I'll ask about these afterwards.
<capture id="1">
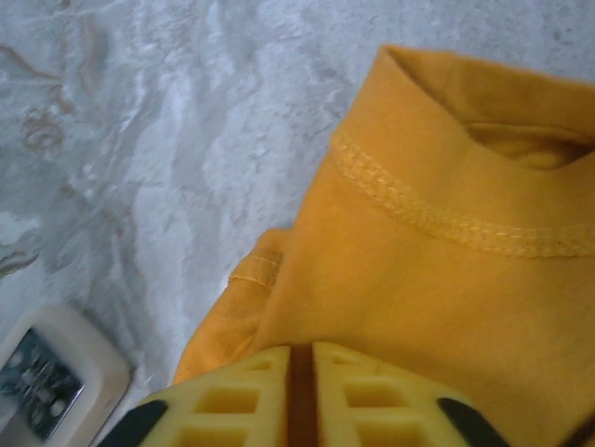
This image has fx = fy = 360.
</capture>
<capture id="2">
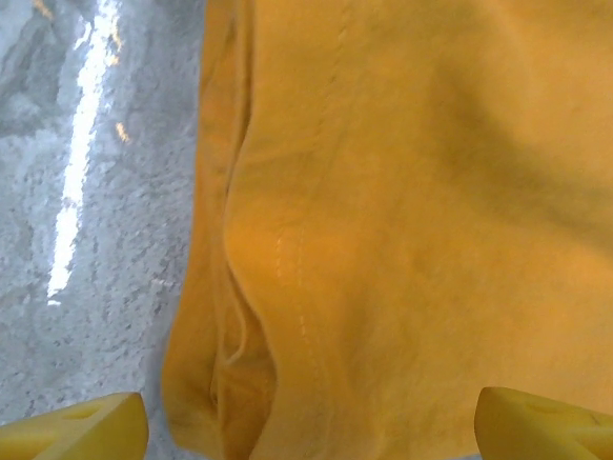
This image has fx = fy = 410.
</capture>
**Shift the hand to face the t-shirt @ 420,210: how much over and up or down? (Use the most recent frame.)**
35 mm right and 29 mm up to line up with the t-shirt @ 420,210.

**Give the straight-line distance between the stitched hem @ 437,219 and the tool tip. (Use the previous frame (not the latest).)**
50 mm.

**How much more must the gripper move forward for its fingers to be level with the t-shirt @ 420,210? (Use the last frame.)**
52 mm along the approach axis.

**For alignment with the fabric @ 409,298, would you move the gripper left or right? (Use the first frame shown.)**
Right, I think.

